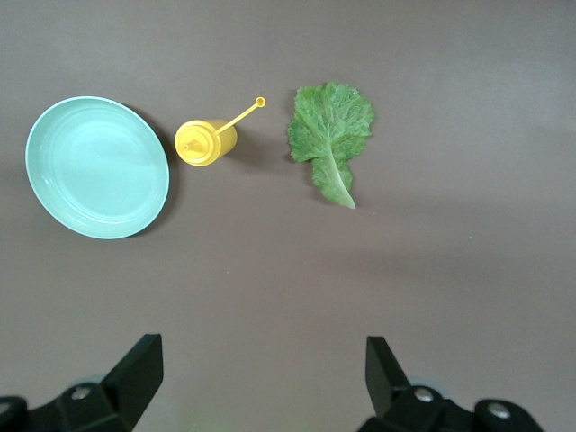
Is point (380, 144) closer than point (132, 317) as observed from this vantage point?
Yes

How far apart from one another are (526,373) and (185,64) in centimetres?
72.6

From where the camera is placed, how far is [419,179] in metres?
0.502

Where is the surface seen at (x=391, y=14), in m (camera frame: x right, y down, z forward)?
(0.132, -0.262, 0.447)

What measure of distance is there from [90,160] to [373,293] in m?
0.466

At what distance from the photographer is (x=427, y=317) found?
0.559 metres

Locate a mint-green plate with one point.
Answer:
[97,168]

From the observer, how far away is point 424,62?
1.513 feet

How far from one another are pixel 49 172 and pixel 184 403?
1.443ft

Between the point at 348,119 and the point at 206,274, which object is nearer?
the point at 348,119

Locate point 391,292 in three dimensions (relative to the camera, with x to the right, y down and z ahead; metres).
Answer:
(0.159, 0.118, 0.548)

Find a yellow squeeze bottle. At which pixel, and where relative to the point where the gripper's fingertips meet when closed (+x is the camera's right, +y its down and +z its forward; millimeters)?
[205, 142], offset (-73, -134, 183)

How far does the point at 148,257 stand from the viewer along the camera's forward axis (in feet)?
1.769

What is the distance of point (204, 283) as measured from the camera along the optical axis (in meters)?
0.549

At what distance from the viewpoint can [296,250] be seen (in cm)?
53.3

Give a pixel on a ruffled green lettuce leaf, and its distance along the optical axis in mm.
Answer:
(330, 135), 469 mm

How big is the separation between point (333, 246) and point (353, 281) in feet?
0.218

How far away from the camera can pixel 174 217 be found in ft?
1.711

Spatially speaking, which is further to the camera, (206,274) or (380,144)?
(206,274)

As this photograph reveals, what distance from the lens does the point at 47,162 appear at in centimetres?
48.9
